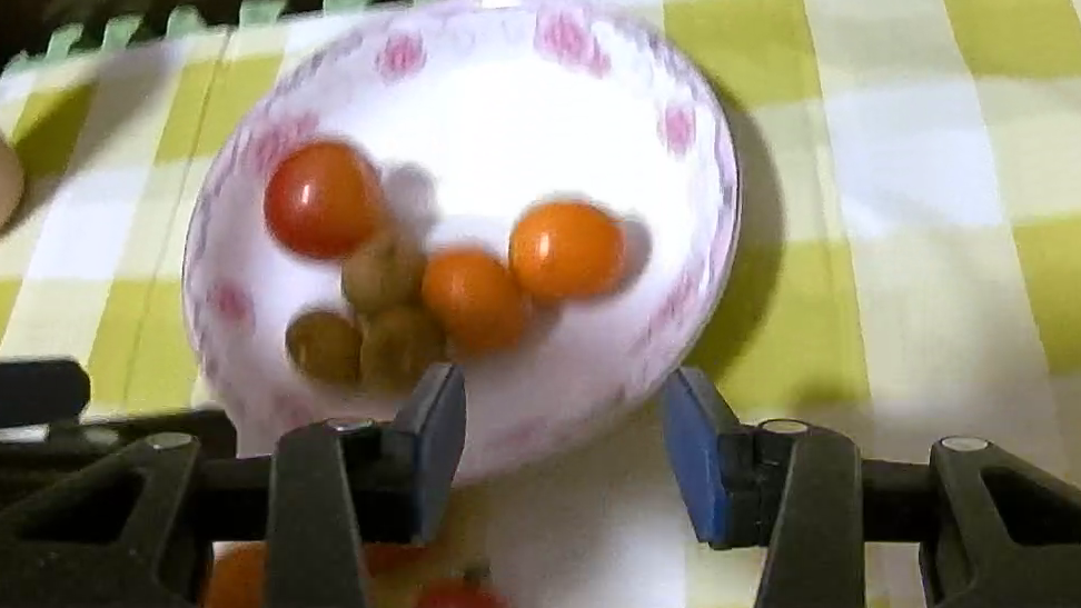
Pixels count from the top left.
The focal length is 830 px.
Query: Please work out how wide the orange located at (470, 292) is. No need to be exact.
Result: 3cm
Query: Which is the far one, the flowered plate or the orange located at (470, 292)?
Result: the flowered plate
